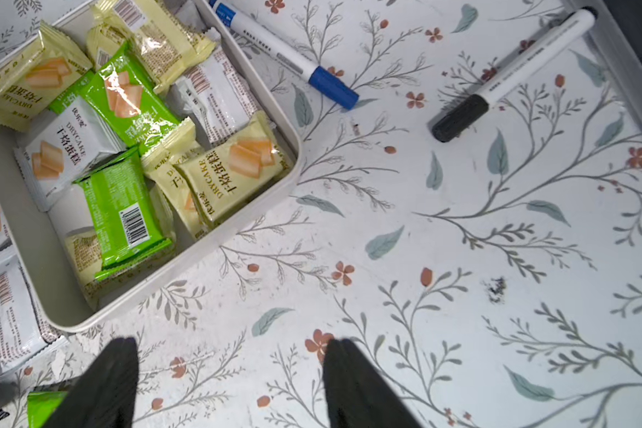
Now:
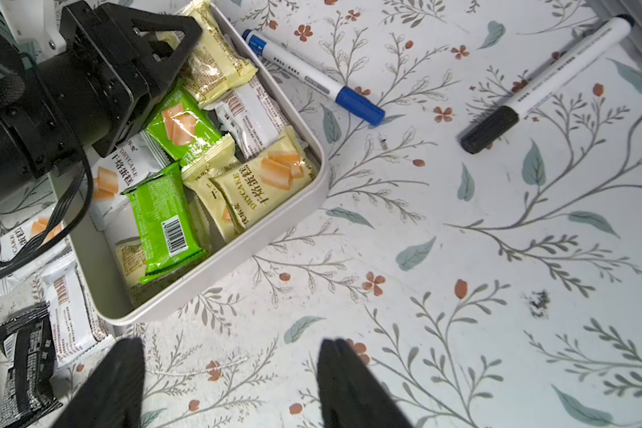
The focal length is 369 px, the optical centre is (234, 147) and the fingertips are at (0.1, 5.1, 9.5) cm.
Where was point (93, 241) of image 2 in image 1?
[38, 230]
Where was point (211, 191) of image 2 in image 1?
[172, 179]
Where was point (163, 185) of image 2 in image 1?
[120, 172]
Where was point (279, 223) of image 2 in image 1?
[248, 211]
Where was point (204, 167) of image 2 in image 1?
[164, 154]
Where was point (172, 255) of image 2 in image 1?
[131, 247]
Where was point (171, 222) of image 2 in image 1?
[130, 211]
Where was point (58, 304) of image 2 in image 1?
[0, 303]
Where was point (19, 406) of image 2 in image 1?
out of view
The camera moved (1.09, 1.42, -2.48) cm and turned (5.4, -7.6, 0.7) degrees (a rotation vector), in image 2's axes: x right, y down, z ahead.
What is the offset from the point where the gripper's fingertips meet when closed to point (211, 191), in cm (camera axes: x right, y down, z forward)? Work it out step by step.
Match in image 1: (172, 179)
Lens distortion: small
Without the rotation = (172, 179) rotated by (-5.4, 7.6, -0.7) degrees = (222, 214)
Shift in y = 214 - 191 = 23 px
Pixels from centre = 214 - 147 = 67 px
Depth = (focal length × move down - pixels from centre × move ahead) / shift = (369 × 1.42 - 67 × (-2.48)) / 23 = (523.98 - (-166.16)) / 23 = 690.14 / 23 = 30.0 cm
Right of the camera ≈ -1.9 cm
Down from the camera ≈ 3.3 cm
From the fingertips = (right, down, depth) - fingertips = (-1.9, 3.3, 30.0) - (0.1, 5.1, 9.5) = (-2.0, -1.8, 20.5) cm
Between the fingers? no
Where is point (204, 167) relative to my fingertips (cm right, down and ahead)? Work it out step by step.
Match in image 1: (164, 154)
Lens distortion: small, but non-square pixels can throw off triangulation
Depth ≈ 30.1 cm
Right of the camera = (x - centre x) × depth / focal length = (204 - 234) × 30.1 / 369 = -2.4 cm
Down from the camera = (y - centre y) × depth / focal length = (167 - 147) × 30.1 / 369 = 1.6 cm
From the fingertips = (right, down, depth) - fingertips = (-2.4, 1.6, 30.1) - (0.1, 5.1, 9.5) = (-2.5, -3.5, 20.6) cm
Between the fingers? no
